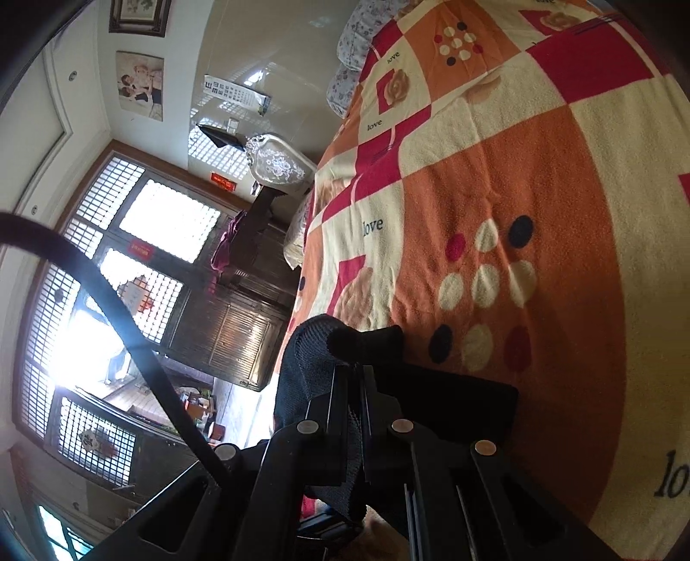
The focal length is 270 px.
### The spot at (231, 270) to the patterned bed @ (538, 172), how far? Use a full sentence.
A straight line from the spot at (231, 270) to the patterned bed @ (538, 172) would be 1.85 m long.

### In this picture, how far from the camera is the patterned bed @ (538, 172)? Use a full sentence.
Relative to the camera, the patterned bed @ (538, 172) sits at a depth of 0.17 m.

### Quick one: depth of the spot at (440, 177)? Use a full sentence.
The photo places the spot at (440, 177) at a depth of 0.28 m.

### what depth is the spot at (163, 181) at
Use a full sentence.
The photo places the spot at (163, 181) at a depth of 2.10 m.

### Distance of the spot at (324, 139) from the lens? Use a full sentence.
From the viewpoint of this photo, the spot at (324, 139) is 1.50 m away.

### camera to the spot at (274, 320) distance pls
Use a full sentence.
The spot at (274, 320) appears at a camera distance of 2.67 m.

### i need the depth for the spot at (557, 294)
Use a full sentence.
Seen from the camera, the spot at (557, 294) lies at a depth of 0.14 m.

